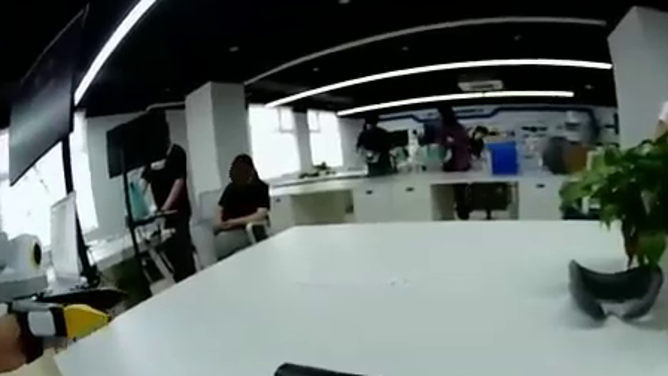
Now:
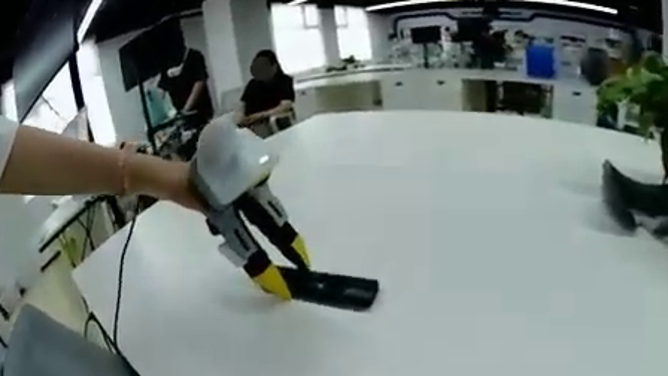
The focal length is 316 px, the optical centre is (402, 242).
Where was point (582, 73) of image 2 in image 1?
[544, 164]
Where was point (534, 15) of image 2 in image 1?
[496, 110]
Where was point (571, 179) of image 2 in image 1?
[541, 281]
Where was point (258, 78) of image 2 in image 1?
[236, 183]
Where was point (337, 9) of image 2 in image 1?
[310, 114]
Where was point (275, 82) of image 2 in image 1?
[251, 188]
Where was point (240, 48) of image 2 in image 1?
[220, 149]
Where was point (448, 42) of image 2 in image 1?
[415, 145]
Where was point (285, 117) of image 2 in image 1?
[261, 225]
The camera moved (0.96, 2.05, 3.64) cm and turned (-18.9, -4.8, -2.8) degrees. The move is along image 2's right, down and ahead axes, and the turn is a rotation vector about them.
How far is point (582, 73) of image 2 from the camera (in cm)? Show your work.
Same point in image 1: (544, 164)
Lens distortion: too large to triangulate
Depth ≈ 234.4 cm
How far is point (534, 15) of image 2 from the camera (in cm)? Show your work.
Same point in image 1: (496, 110)
Lens distortion: too large to triangulate
Depth ≈ 407.5 cm
